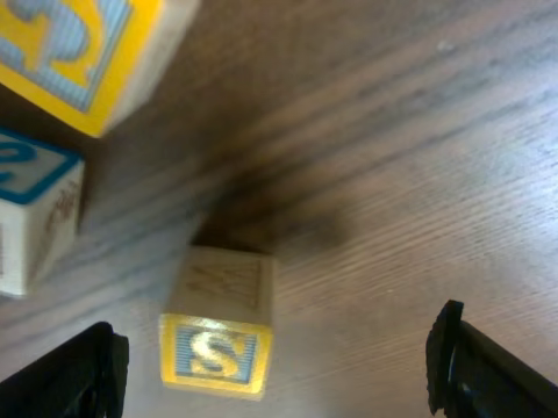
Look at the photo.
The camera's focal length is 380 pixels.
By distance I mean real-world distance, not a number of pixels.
the point at (277, 305) to the point at (336, 298) dist ... 21 millimeters
the point at (406, 384) depth estimate ... 151 millimeters
distant one of the point at (331, 341), the point at (257, 370) ... the point at (331, 341)
the point at (277, 305) distance from lens ... 132 millimeters
the point at (381, 222) camera depth ... 114 millimeters
distance from camera to the point at (336, 298) ... 130 millimeters
